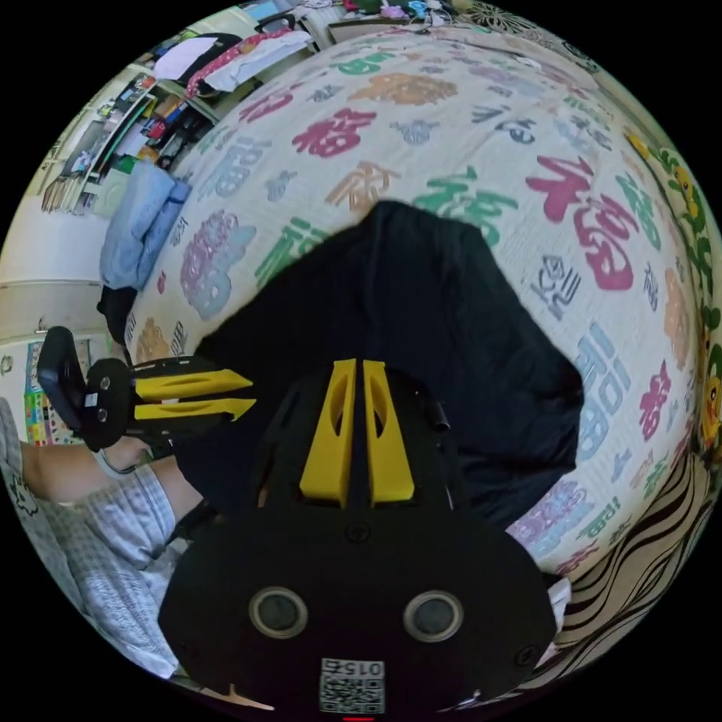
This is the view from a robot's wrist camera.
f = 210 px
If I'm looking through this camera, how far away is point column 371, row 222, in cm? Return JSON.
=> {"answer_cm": 17.2}
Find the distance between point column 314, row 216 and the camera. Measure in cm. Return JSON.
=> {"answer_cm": 19.6}
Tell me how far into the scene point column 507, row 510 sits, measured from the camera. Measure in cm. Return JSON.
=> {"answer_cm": 16.1}
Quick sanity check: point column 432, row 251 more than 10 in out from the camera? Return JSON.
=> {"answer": false}
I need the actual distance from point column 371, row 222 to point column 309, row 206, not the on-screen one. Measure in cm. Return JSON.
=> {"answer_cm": 8.4}
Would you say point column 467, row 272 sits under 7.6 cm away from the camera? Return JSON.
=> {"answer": false}
